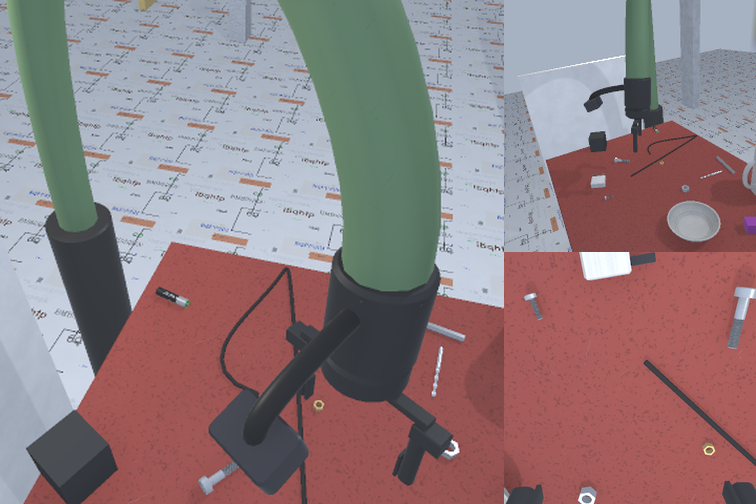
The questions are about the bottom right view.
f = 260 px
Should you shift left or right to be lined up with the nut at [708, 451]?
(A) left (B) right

B

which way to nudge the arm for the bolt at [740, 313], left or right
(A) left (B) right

B

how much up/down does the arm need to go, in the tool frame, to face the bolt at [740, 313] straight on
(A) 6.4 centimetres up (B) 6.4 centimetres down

A

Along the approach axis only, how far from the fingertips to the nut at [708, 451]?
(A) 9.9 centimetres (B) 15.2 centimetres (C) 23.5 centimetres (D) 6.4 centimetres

A

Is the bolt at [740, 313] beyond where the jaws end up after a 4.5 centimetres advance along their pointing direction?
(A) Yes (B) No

A

